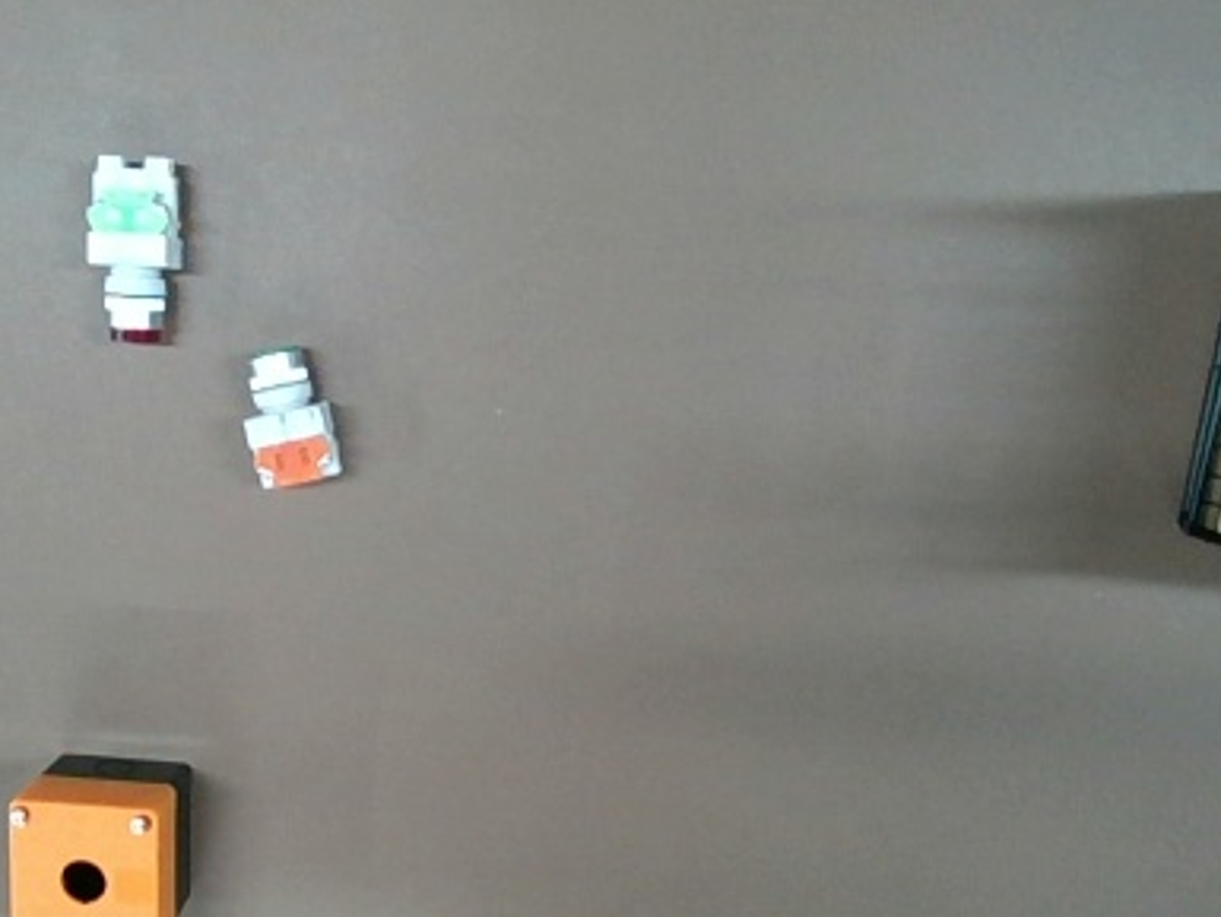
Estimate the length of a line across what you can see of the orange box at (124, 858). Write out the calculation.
Physical size ~ 8.3 cm
Edges: (11, 858), (188, 858)
Size in the image = 188 - 11 = 177 px
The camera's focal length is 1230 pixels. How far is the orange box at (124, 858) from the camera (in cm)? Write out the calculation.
Depth = focal length * physical size / size in the image = 1230 * 8.3 / 177 = 57.7 cm
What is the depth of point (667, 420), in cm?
58.1
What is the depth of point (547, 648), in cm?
60.5
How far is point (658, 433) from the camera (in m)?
0.58
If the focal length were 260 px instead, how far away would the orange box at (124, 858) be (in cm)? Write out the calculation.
Depth = focal length * physical size / size in the image = 260 * 8.3 / 177 = 12.2 cm
